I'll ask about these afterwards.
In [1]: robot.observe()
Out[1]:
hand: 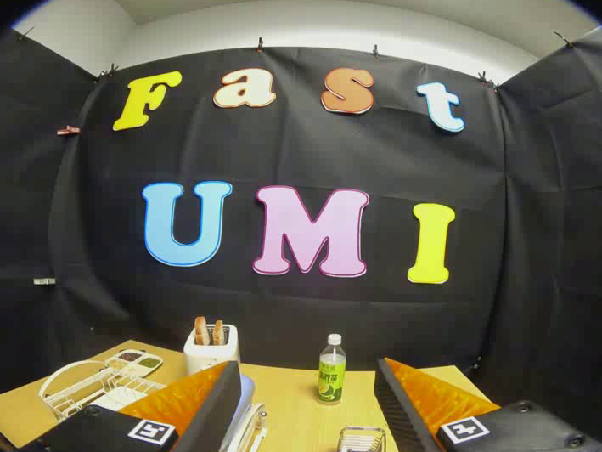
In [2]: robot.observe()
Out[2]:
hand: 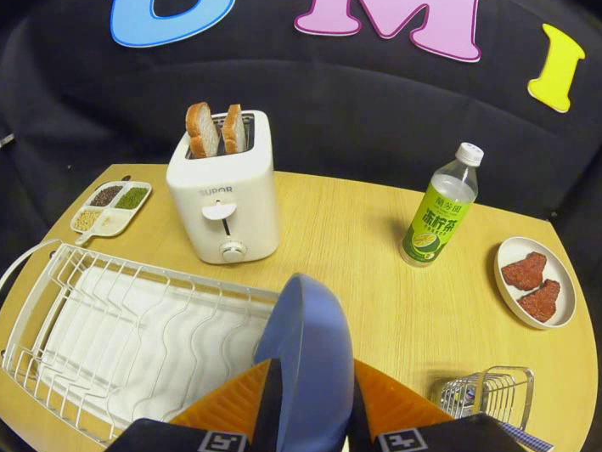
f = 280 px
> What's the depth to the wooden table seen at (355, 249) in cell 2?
about 396mm
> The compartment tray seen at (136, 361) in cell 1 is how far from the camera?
about 607mm
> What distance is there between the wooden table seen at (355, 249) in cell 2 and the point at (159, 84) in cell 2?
about 526mm
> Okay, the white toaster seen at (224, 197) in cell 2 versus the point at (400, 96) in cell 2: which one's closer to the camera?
the white toaster seen at (224, 197) in cell 2
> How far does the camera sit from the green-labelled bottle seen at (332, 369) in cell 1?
about 501mm
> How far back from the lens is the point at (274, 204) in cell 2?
about 324mm
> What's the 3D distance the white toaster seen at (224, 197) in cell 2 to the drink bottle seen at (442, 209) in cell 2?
about 242mm
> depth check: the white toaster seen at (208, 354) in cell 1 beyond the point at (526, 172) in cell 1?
nope
